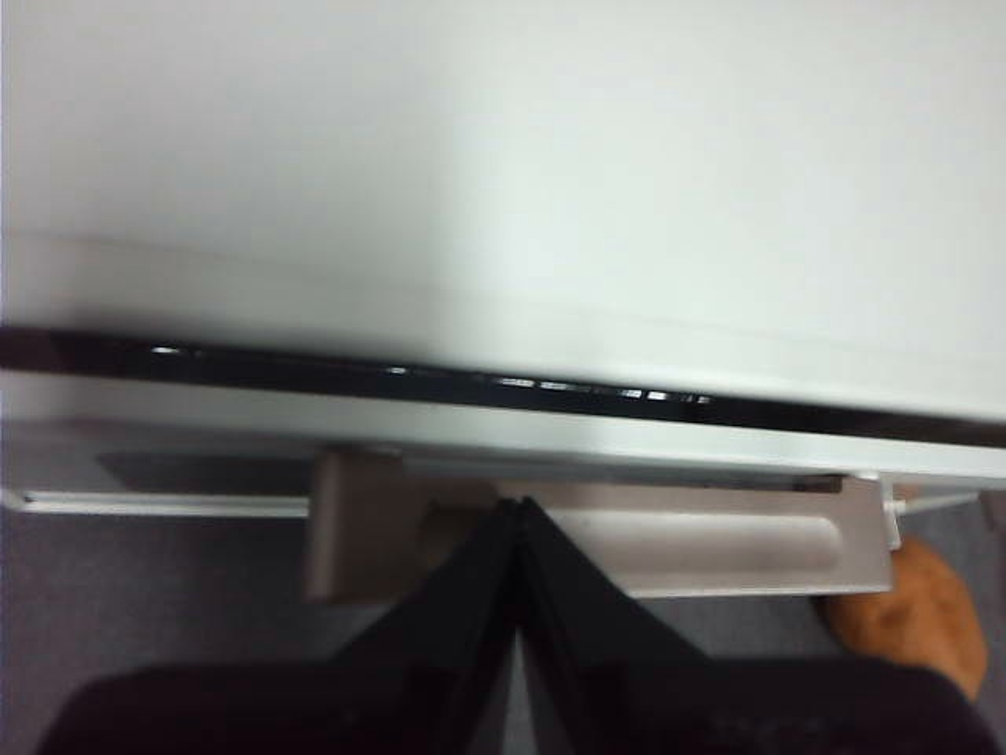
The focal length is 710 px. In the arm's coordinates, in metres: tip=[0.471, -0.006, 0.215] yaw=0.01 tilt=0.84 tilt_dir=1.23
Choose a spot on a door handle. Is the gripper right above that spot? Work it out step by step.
Door handle: pixel (629, 543)
Spot straight below the gripper: (519, 549)
Error right in the image ~ 0.029 m
Error up in the image ~ 0.006 m
Image right, in the arm's axes = (cos(yaw), sin(yaw)) = (cos(0.01), sin(0.01)) = (1.000, 0.010)
Image up, in the arm's axes = (-sin(yaw), cos(yaw)) = (-0.010, 1.000)
Move = error right * image right + error up * image up = 0.029 * (1.000, 0.010) + 0.006 * (-0.010, 1.000) = (0.029, 0.006) m
Target = tip + move = (0.471, -0.006) + (0.029, 0.006) = (0.500, 0.000) m
Distance to move = sqrt(0.029**2 + 0.006**2) = 0.030 m
Lined up (within 0.02 m)? 0.030 >= 0.02, so no
